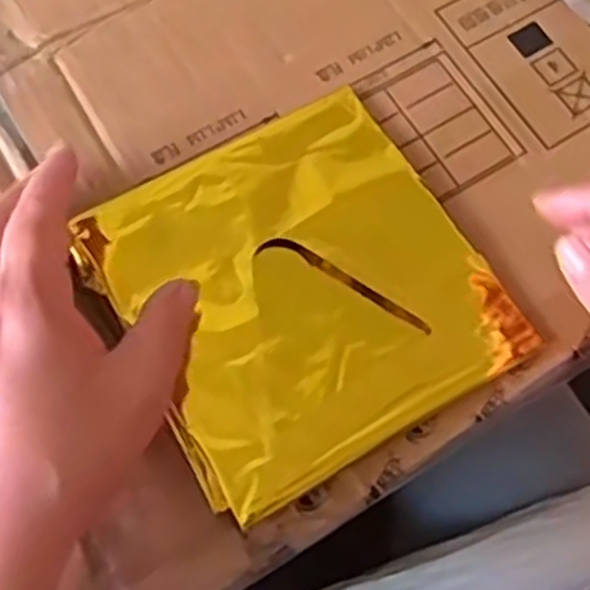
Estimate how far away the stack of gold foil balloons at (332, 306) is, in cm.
35.4
